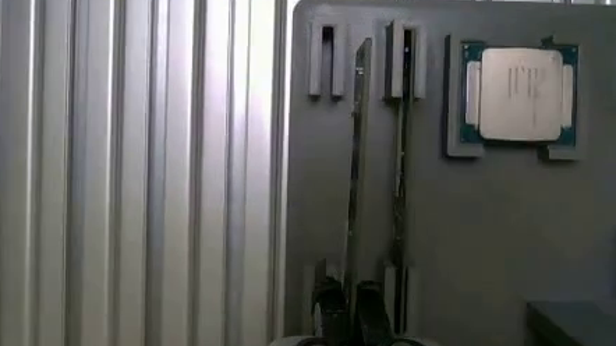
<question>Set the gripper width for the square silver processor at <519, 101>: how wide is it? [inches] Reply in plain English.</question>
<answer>Best guess: 1.9 inches.</answer>
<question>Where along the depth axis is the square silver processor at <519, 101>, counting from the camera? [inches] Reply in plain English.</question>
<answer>Around 9.8 inches.</answer>
